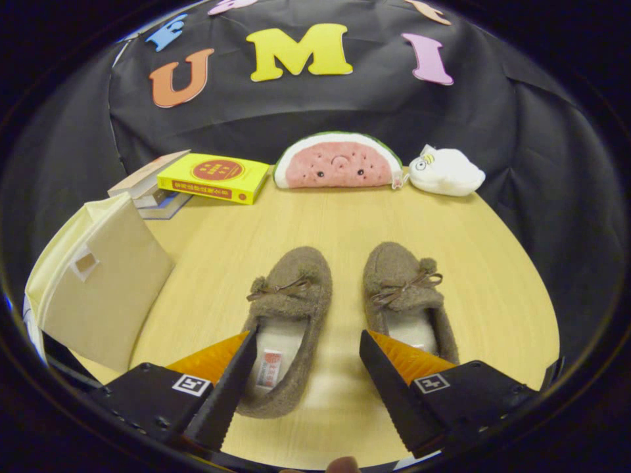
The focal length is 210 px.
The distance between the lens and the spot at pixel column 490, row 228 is 13 in.
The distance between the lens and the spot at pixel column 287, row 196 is 19 in.
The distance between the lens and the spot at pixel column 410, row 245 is 12 in.
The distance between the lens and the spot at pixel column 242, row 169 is 20 in.
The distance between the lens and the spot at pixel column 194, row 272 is 12 in.
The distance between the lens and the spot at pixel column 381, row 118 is 24 in.
